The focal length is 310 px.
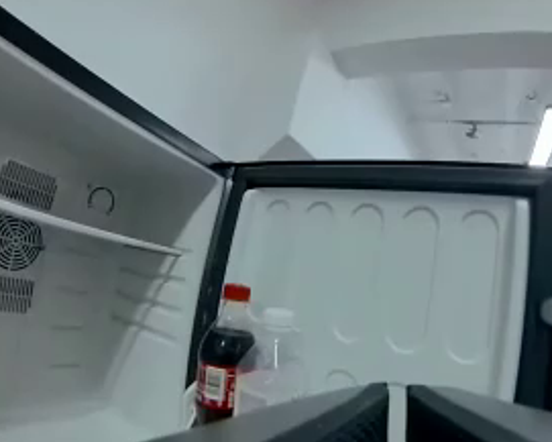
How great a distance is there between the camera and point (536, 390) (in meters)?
0.171

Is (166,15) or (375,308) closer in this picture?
(375,308)

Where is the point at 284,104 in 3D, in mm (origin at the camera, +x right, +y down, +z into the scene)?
(16, -456, 1211)

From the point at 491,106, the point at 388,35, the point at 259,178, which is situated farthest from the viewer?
the point at 491,106

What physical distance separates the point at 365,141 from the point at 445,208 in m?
2.196

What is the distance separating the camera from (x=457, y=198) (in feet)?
0.772

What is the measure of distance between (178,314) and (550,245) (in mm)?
466

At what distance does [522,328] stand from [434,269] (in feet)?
0.314

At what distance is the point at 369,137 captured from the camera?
233.6 centimetres

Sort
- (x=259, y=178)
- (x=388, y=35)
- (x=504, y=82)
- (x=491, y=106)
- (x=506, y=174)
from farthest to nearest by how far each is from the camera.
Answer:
(x=491, y=106)
(x=504, y=82)
(x=388, y=35)
(x=259, y=178)
(x=506, y=174)

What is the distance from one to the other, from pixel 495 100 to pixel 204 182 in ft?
10.395

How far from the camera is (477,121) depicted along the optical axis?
109.19 inches

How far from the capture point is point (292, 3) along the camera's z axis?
1420mm

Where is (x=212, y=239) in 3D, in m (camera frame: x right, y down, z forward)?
(-0.086, 0.025, 0.442)

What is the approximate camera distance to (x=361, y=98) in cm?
217.6

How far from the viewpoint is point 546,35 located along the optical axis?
30.32 inches

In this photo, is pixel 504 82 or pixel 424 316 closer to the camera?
pixel 424 316

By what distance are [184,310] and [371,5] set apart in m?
1.558

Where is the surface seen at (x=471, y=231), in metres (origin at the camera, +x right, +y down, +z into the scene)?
(0.162, 0.008, 0.222)

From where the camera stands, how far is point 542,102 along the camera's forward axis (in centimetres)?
215.1

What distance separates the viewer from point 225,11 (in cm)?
113.3

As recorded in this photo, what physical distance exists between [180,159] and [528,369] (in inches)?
17.85

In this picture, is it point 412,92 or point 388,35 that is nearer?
point 388,35
